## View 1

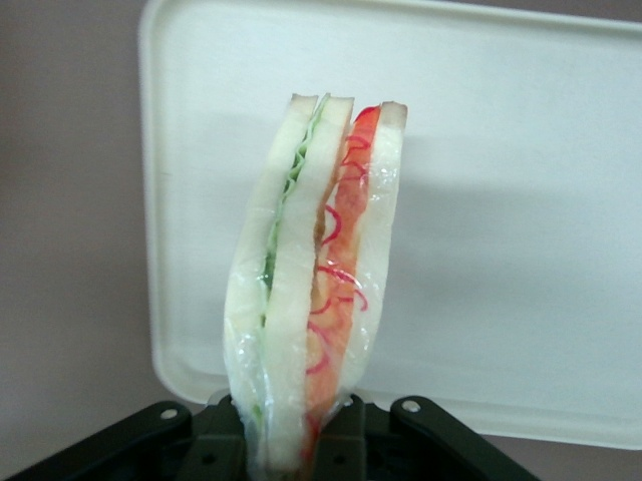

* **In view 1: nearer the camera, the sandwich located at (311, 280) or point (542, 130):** The sandwich located at (311, 280)
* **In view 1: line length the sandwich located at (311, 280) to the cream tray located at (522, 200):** 17.5 centimetres
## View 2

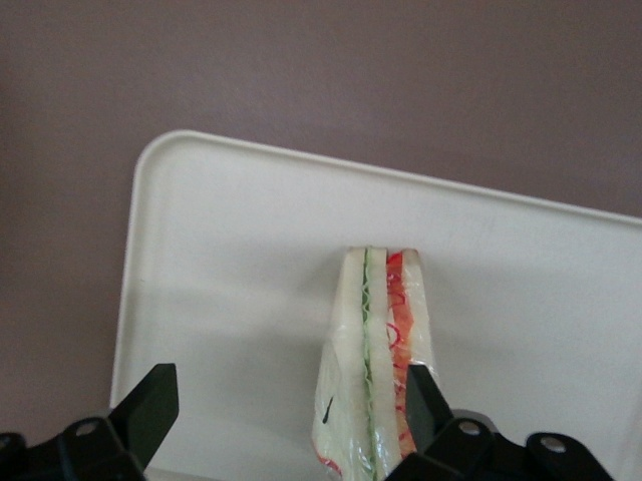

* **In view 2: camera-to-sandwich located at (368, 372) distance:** 20.5 centimetres
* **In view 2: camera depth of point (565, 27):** 23.4 centimetres
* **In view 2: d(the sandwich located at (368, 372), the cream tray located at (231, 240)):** 12.3 centimetres
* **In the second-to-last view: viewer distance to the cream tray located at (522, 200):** 23.4 centimetres
